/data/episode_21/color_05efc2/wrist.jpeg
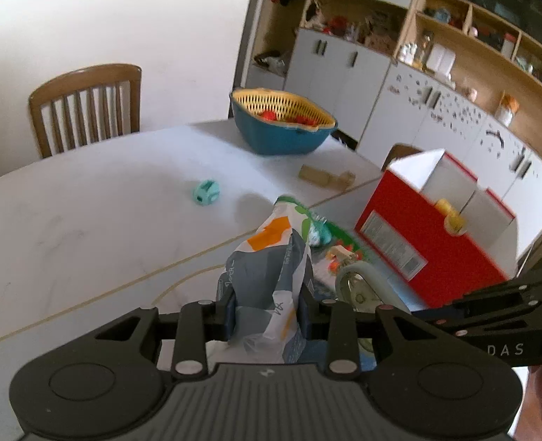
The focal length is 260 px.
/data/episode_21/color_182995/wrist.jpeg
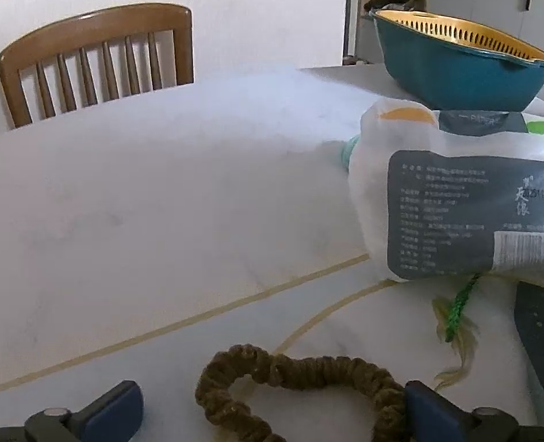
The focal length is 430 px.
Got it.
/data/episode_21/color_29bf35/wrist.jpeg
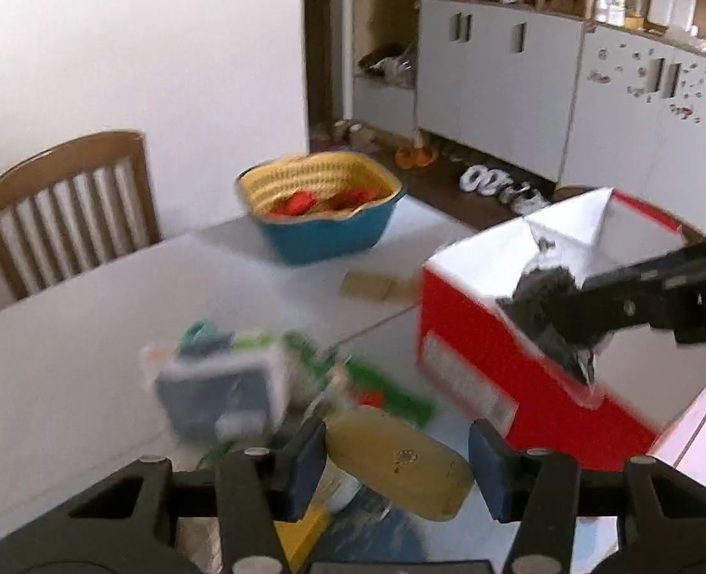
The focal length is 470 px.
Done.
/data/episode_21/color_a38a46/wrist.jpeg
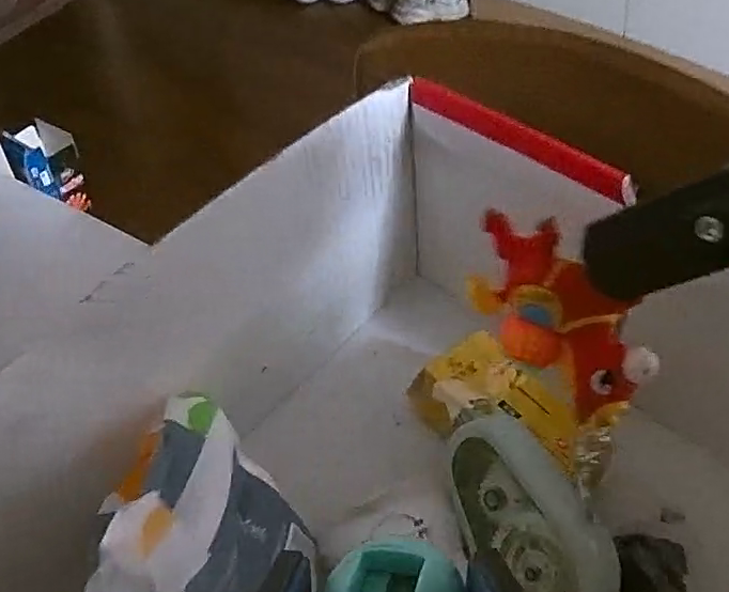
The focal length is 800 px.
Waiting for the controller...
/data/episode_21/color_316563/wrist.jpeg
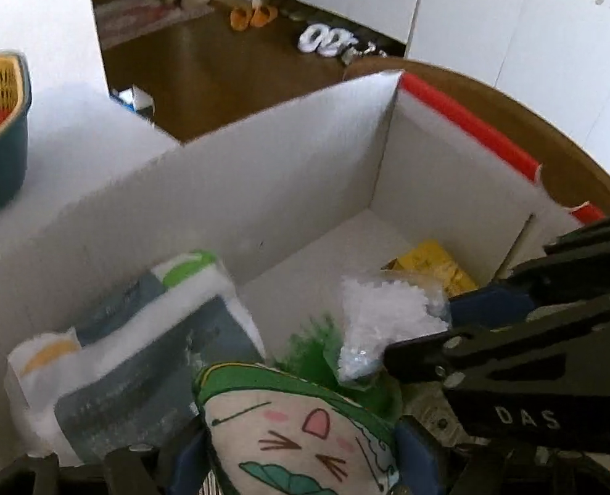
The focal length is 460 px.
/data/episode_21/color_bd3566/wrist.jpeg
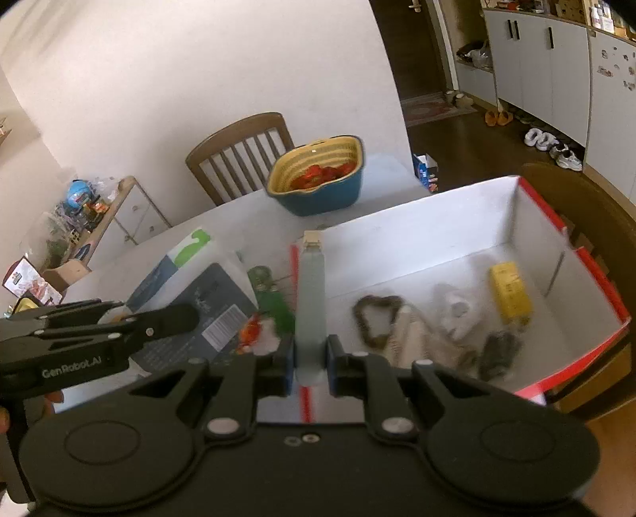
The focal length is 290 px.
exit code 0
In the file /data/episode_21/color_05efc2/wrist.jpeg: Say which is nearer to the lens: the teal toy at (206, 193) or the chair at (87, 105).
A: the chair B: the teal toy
B: the teal toy
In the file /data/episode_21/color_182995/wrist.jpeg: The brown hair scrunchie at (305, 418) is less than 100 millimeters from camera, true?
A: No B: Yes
A: No
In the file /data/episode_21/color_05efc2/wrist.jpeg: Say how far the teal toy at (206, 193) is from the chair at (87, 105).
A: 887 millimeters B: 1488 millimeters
A: 887 millimeters
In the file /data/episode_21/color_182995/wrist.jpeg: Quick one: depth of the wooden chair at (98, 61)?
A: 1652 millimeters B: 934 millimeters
B: 934 millimeters
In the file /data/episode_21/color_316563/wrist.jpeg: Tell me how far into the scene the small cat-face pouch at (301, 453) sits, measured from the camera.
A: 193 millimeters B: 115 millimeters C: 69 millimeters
B: 115 millimeters
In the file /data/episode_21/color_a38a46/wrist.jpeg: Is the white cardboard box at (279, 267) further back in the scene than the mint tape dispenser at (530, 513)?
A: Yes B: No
A: Yes
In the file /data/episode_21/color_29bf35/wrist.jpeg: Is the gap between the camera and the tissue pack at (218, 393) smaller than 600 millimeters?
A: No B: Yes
B: Yes
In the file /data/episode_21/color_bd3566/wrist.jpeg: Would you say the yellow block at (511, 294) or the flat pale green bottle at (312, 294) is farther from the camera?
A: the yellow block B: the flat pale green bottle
A: the yellow block
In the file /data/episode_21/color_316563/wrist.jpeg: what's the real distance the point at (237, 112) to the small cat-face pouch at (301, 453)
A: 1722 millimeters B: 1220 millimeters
A: 1722 millimeters
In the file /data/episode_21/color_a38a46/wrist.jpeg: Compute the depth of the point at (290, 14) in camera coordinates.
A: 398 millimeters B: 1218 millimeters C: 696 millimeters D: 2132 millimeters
D: 2132 millimeters
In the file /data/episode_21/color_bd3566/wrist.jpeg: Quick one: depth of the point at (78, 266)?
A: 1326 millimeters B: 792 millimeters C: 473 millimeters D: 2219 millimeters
B: 792 millimeters
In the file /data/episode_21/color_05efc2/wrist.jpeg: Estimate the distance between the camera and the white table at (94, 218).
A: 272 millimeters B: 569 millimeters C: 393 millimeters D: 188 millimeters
A: 272 millimeters
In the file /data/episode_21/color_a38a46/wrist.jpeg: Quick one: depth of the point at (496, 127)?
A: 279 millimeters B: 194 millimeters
A: 279 millimeters
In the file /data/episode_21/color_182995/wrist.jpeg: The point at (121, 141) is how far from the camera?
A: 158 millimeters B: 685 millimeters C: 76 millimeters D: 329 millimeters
D: 329 millimeters
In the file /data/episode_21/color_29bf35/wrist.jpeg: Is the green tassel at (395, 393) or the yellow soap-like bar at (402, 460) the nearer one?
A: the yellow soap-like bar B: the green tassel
A: the yellow soap-like bar
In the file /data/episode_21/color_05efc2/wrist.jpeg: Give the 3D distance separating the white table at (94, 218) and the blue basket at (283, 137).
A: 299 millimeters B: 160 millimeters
A: 299 millimeters
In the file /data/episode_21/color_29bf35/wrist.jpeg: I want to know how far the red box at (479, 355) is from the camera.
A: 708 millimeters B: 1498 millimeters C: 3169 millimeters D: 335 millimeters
D: 335 millimeters
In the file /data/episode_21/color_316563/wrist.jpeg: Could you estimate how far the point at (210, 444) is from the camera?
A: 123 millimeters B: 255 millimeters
A: 123 millimeters
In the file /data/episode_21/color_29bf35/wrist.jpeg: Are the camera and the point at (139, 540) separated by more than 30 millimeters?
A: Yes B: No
A: Yes
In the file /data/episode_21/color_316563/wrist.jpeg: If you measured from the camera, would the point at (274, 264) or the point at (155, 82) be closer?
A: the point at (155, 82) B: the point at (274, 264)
B: the point at (274, 264)
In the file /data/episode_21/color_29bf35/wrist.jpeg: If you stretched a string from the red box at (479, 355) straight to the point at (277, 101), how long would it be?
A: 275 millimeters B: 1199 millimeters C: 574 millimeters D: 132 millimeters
B: 1199 millimeters
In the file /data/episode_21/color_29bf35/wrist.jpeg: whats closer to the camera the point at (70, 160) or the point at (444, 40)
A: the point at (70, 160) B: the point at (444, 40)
A: the point at (70, 160)
